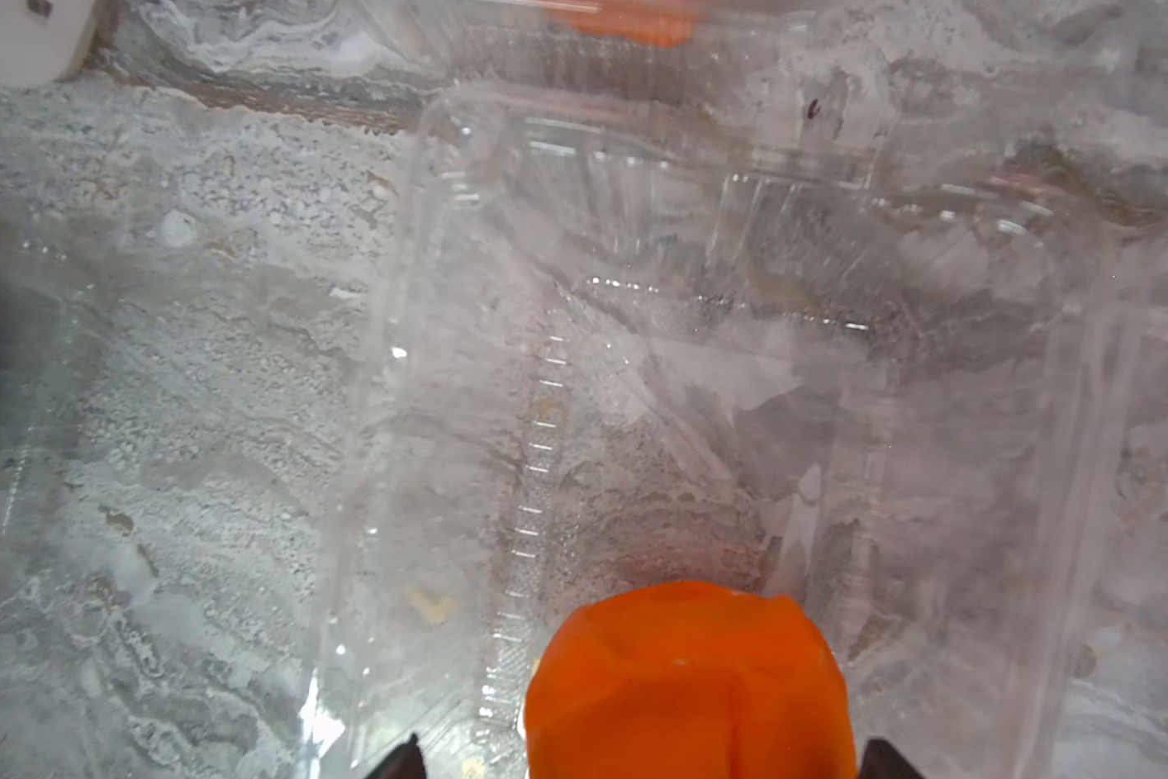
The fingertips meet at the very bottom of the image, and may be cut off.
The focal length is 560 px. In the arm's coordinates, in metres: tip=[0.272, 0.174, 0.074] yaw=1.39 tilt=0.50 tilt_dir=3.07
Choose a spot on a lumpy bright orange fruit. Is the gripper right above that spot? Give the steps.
Lumpy bright orange fruit: at (685, 717)
Spot straight below the gripper: (636, 771)
Gap right in the image: about 0.008 m
Gap up in the image: about 0.008 m
Image right, in the arm's axes = (cos(yaw), sin(yaw)) = (cos(1.39), sin(1.39)) = (0.180, 0.984)
Image up, in the arm's axes = (-sin(yaw), cos(yaw)) = (-0.984, 0.180)
Move = gap right * image right + gap up * image up = 0.008 * (0.180, 0.984) + 0.008 * (-0.984, 0.180) = (-0.006, 0.009) m
Goal = tip + move = (0.272, 0.174) + (-0.006, 0.009) = (0.266, 0.183) m
Distance to move = sqrt((-0.006)^2 + 0.009^2) = 0.011 m
Lined up (within 0.02 m)? 0.011 < 0.02, so yes
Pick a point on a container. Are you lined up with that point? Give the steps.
Container: at (728, 362)
Spot straight below the gripper: (636, 771)
Gap right in the image: about 0.021 m
Gap up in the image: about 0.078 m
Image right, in the arm's axes = (cos(yaw), sin(yaw)) = (cos(1.39), sin(1.39)) = (0.180, 0.984)
Image up, in the arm's axes = (-sin(yaw), cos(yaw)) = (-0.984, 0.180)
Move = gap right * image right + gap up * image up = 0.021 * (0.180, 0.984) + 0.078 * (-0.984, 0.180) = (-0.073, 0.035) m
Goal = tip + move = (0.272, 0.174) + (-0.073, 0.035) = (0.199, 0.209) m
Distance to move = sqrt((-0.073)^2 + 0.035^2) = 0.081 m
Lined up (within 0.02 m)? 0.081 >= 0.02, so no
